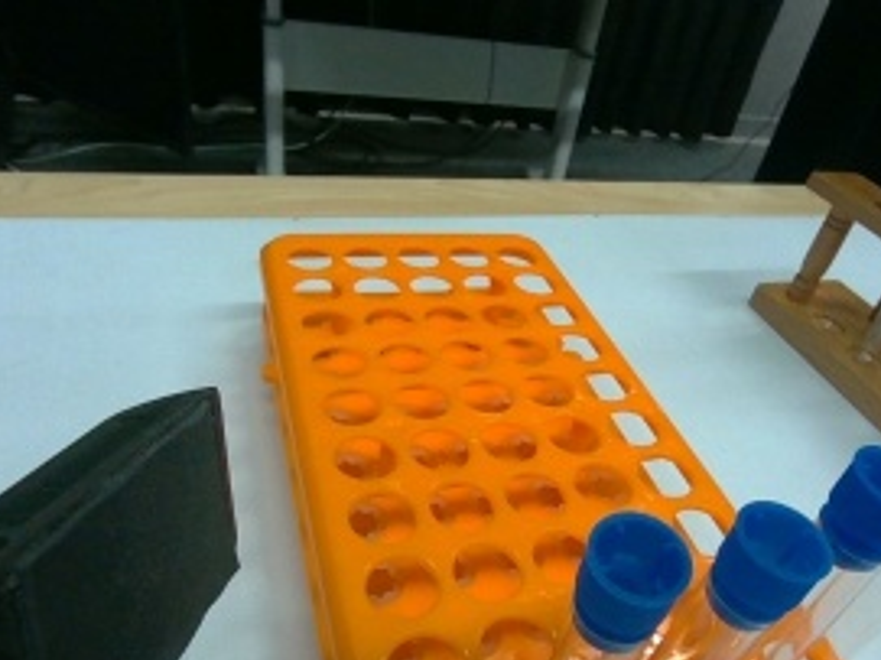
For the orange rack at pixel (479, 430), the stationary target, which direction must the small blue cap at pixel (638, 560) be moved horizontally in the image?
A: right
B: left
B: left
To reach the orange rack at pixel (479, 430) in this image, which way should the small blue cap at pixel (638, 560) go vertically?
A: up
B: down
A: up
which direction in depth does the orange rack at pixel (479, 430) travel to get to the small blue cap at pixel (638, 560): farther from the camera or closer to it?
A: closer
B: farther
A: closer
